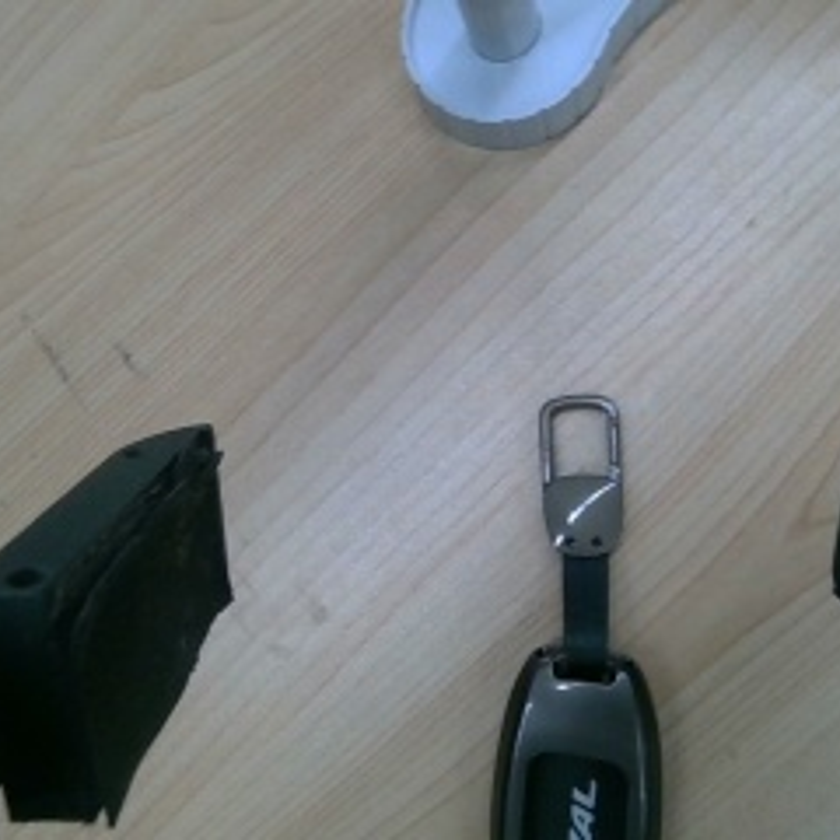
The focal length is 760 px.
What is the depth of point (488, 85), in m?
0.209
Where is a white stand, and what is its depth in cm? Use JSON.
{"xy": [512, 61], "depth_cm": 20.8}
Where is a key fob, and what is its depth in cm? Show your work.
Pixel: (579, 736)
Endpoints: (502, 743), (656, 743)
Span in the image = 656 - 502 = 154 px
Actual span ≈ 3.7 cm
Distance = focal length × actual span / span in the image = 760 × 3.7 / 154 = 18.3 cm
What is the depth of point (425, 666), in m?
0.212
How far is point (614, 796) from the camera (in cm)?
18.3
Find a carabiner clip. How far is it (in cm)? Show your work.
Pixel: (579, 498)
Endpoints: (581, 397), (581, 554)
Span in the image = 554 - 397 = 157 px
Actual span ≈ 4.3 cm
Distance = focal length × actual span / span in the image = 760 × 4.3 / 157 = 20.8 cm
